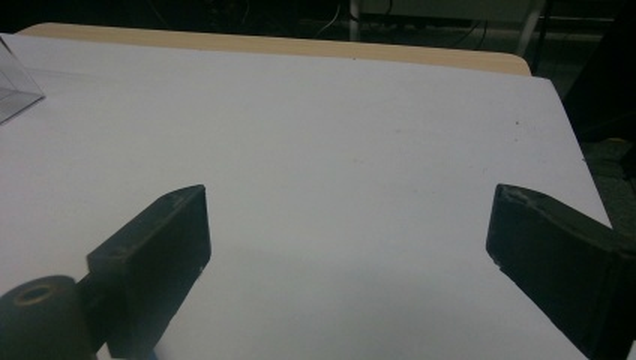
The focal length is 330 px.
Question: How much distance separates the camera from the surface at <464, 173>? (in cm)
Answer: 23.7

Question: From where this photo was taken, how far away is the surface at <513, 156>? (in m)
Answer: 0.245

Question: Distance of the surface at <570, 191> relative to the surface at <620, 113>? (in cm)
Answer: 96.9

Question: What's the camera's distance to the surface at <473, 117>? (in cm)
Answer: 28.1

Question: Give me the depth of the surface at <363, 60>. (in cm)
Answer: 36.0

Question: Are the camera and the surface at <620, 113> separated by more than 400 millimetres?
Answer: Yes.

